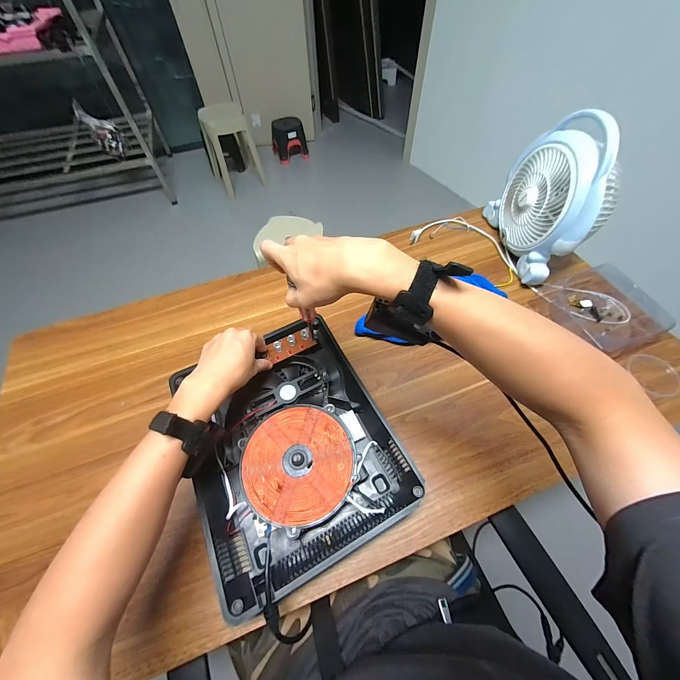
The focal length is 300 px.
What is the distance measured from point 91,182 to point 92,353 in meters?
1.982

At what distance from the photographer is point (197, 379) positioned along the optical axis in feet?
1.173

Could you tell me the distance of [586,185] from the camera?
0.506 metres

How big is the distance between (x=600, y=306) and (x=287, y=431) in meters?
0.658

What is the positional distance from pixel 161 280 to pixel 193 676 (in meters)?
2.273

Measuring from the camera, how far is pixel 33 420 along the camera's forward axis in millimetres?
509

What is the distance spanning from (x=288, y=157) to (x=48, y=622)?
2.637 m

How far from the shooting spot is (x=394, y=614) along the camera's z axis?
0.447 metres

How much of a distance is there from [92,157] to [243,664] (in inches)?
99.73

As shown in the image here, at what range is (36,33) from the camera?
1279 mm

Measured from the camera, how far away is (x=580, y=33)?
3.826 ft

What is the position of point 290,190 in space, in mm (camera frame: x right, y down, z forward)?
(-354, -1066, 2123)

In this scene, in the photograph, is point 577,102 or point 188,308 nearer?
point 188,308

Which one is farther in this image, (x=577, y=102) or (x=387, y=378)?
(x=577, y=102)

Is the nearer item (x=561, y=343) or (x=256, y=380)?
(x=561, y=343)

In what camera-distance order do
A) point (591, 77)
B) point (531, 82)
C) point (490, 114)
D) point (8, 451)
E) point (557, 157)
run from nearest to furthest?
point (8, 451) → point (557, 157) → point (591, 77) → point (531, 82) → point (490, 114)

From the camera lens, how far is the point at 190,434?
1.057 feet

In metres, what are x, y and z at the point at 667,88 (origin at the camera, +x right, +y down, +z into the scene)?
(0.990, -0.759, 0.902)

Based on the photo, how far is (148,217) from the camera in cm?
203.1

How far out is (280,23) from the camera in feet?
6.500

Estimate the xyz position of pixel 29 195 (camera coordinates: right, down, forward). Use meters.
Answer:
(-1.942, -0.901, 1.867)

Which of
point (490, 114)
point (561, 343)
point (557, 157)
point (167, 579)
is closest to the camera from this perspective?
point (561, 343)

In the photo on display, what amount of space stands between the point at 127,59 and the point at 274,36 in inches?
38.00
